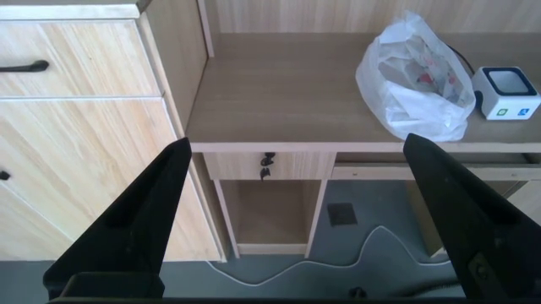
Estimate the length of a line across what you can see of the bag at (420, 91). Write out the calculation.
Real size ≈ 28.0 cm
Edges: (373, 40), (462, 136)
Apparent size = √((462 - 373)² + (136 - 40)²) = 131 px
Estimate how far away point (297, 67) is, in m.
0.709
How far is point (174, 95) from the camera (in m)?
0.498
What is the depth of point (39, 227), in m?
0.803
